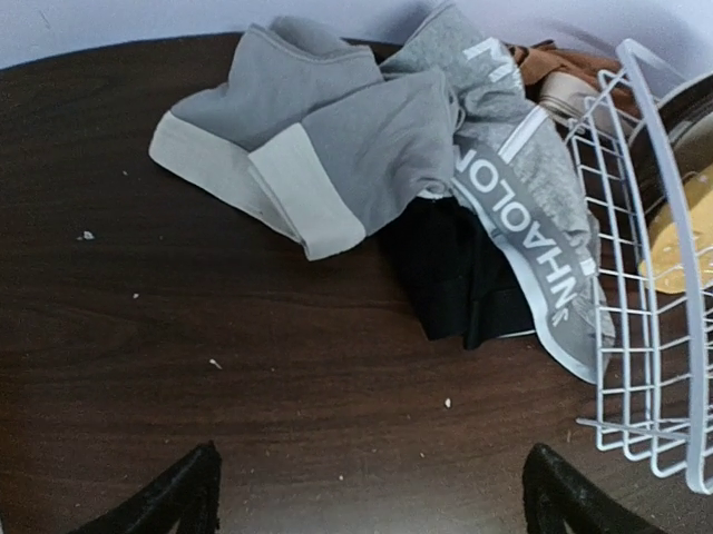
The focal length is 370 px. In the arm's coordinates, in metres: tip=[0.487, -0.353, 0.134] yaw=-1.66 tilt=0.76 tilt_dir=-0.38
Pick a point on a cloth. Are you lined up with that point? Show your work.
Cloth: at (516, 178)
Where the gripper would land if lowered vertically: (321, 424)
Gap right in the image ≈ 0.109 m
Gap up in the image ≈ 0.142 m
Image right, in the arm's axes = (cos(yaw), sin(yaw)) = (cos(-1.66), sin(-1.66)) = (-0.089, -0.996)
Image up, in the arm's axes = (-sin(yaw), cos(yaw)) = (0.996, -0.089)
Move = gap right × image right + gap up × image up = 0.109 × (-0.089, -0.996) + 0.142 × (0.996, -0.089) = (0.132, -0.121) m
Goal = tip + move = (0.487, -0.353) + (0.132, -0.121) = (0.619, -0.474) m
Distance to move = √(0.132² + (-0.121)²) = 0.179 m
Lined up (within 0.02 m)? 0.179 ≥ 0.02, so no
